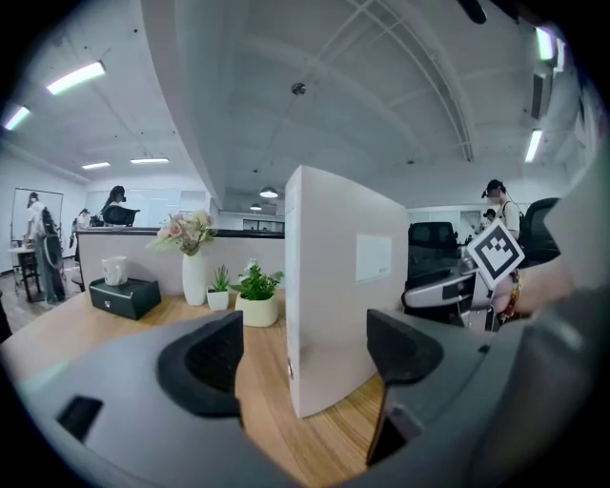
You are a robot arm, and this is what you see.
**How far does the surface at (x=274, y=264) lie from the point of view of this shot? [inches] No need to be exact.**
24 in

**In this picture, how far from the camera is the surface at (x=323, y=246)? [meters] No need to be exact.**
0.14 m

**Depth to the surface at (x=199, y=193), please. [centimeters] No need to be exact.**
380 cm

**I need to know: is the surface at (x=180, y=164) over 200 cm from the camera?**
yes

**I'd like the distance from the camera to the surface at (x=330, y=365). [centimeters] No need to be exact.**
14 cm

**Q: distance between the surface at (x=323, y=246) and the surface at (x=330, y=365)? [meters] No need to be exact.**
0.15 m

